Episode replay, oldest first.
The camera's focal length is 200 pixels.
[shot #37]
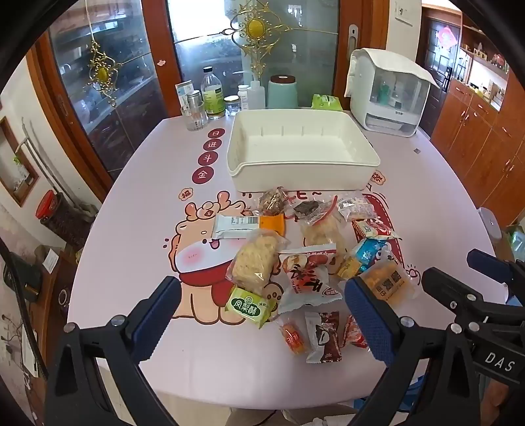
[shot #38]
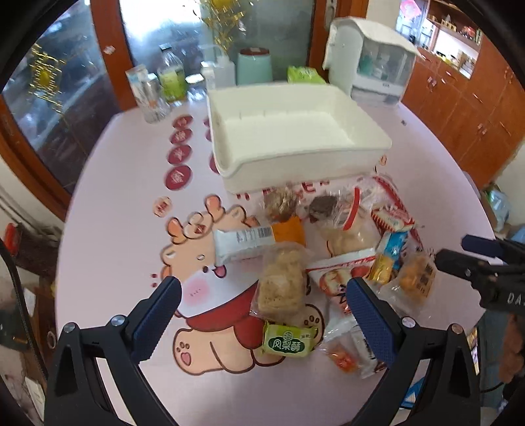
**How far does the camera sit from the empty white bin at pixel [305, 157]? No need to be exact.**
28 cm from the camera.

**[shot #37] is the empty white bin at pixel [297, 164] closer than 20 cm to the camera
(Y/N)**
N

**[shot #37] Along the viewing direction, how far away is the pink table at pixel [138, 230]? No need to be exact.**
It's roughly 39 cm from the lens.

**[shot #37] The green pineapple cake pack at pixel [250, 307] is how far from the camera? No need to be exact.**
Somewhere near 28 cm.

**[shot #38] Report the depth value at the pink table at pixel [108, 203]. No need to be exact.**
The pink table at pixel [108, 203] sits about 33 cm away.

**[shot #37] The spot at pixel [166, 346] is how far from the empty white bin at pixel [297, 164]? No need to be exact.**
That's roughly 39 cm.

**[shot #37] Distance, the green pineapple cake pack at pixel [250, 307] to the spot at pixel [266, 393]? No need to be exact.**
Looks like 14 cm.

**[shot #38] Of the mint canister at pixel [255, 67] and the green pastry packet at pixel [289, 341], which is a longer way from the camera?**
The mint canister is deeper.

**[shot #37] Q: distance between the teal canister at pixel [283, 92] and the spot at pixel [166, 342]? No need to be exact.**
My estimate is 74 cm.

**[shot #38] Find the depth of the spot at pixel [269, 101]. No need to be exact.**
42 cm.

